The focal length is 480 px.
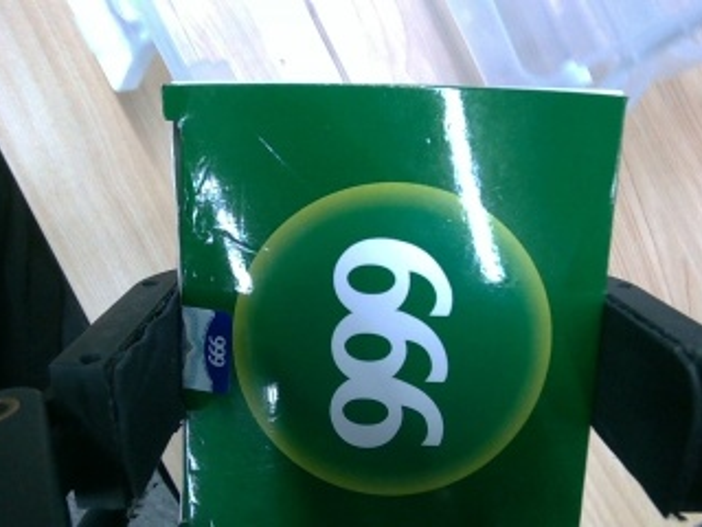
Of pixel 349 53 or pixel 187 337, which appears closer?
pixel 187 337

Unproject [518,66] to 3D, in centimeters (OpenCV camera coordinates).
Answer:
(10.6, -12.4, 30.4)

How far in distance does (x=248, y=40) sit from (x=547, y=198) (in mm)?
268

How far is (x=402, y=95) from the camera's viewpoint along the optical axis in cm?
7.6

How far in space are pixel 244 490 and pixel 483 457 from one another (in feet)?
0.142

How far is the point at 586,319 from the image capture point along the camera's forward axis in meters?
0.083

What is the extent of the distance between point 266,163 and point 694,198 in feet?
1.095

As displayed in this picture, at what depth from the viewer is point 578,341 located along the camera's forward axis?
3.27 inches

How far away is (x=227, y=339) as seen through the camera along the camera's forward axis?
82mm

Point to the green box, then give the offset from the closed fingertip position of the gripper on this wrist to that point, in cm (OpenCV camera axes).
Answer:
(387,297), offset (0.1, -0.1, -3.2)

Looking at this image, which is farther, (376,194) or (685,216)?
(685,216)

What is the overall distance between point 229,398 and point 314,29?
0.271m

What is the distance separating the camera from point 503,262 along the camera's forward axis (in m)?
0.080

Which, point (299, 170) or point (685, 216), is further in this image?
point (685, 216)

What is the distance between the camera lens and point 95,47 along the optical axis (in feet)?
0.784

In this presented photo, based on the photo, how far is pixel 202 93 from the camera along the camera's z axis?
76mm

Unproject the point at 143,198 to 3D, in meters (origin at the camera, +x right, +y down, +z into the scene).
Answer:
(-0.130, -0.041, 0.294)

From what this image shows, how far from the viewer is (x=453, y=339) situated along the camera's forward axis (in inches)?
3.20
